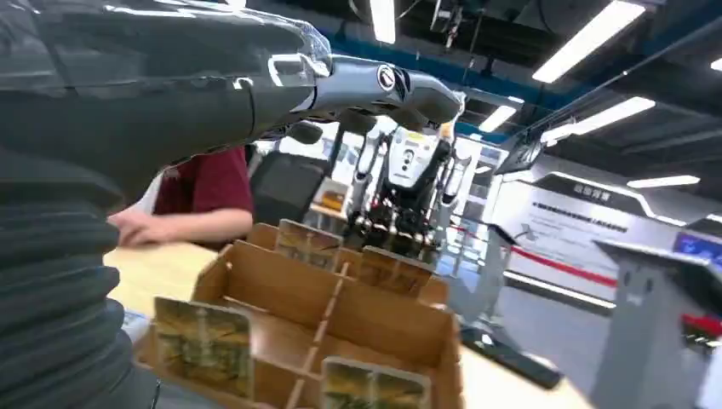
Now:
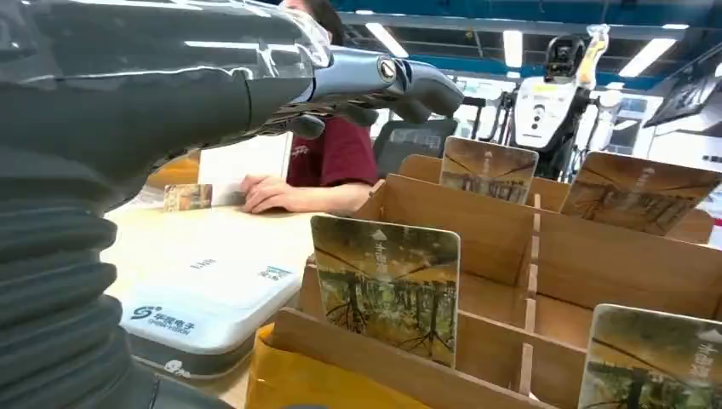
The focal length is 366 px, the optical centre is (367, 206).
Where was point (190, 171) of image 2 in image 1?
hidden
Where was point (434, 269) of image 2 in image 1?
[237, 335]
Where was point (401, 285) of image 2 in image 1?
[216, 344]
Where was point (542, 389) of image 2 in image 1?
[306, 408]
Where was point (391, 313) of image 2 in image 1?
[208, 362]
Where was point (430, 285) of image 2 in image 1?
[234, 345]
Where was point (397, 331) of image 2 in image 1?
[212, 374]
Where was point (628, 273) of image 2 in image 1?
[394, 323]
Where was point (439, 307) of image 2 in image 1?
[240, 358]
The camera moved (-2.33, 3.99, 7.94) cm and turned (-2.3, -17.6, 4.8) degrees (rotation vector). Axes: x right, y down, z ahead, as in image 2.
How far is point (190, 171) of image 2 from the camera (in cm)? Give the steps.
Same point in image 1: hidden, so can't triangulate
Depth ≈ 54.2 cm
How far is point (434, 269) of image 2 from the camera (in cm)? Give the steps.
Same point in image 1: (237, 335)
Lens distortion: small
With the camera's turn undone = (237, 335) rotated by (2.3, 17.6, -4.8) degrees = (365, 317)
Disparity in x = 365 − 434 = -69 px
Pixels from centre = 365 − 367 = -2 px
Depth = (focal length × move right − pixels from centre × move ahead) / disparity = (366 × (-2.33) − (-2) × 7.94) / (-69) = (-852.78 − (-15.88)) / (-69) = -836.9 / (-69) = 12.1 cm
